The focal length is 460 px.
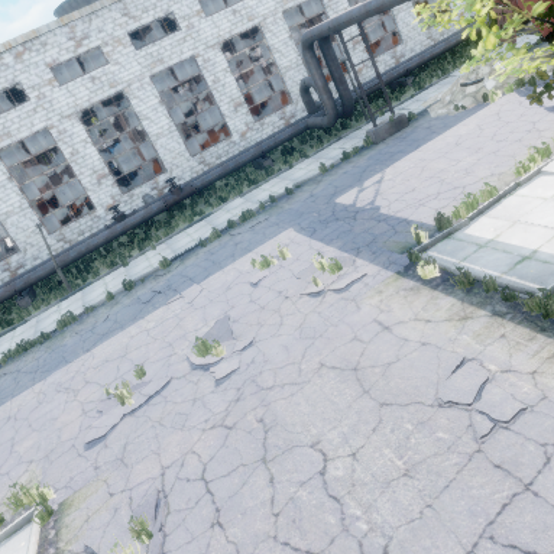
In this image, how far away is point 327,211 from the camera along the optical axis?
15.2 metres

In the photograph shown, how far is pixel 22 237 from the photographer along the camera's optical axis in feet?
78.0

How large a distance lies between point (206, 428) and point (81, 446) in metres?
3.13

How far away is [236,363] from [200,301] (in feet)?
12.6

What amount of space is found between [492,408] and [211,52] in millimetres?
24259

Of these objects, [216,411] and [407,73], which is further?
[407,73]

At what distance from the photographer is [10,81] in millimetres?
21389

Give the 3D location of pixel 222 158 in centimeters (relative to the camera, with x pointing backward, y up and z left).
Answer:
(-2692, 723, 335)

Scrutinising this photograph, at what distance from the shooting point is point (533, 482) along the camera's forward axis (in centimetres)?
587

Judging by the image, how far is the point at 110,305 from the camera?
16377 mm

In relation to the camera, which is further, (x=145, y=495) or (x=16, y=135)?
(x=16, y=135)

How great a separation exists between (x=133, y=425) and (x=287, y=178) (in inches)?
532

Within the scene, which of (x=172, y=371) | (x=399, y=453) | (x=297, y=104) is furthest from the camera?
(x=297, y=104)

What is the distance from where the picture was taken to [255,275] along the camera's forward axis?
43.8 ft

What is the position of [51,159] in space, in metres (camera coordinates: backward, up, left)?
(-39.88, 10.82, 20.76)

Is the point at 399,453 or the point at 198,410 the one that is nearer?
the point at 399,453

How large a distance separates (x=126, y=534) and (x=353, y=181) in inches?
500

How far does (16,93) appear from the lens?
34.0 meters

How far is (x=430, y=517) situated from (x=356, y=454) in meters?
1.31

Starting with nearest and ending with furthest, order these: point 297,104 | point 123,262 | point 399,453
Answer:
point 399,453, point 123,262, point 297,104

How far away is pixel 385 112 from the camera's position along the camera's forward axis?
75.6 ft

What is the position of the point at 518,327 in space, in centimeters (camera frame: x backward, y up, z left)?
(-782, -72, -377)

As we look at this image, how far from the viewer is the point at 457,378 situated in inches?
293
